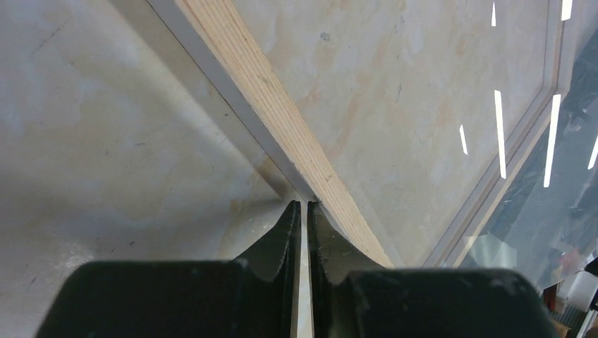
Looking through the camera, the spot at (391, 205) is about 21.9 cm away.
In camera coordinates, the spot at (580, 92) has a depth of 44.3 cm.
The distance from the camera to the spot at (86, 215) minus the distance to the spot at (269, 291) comes out to 5.7 cm.
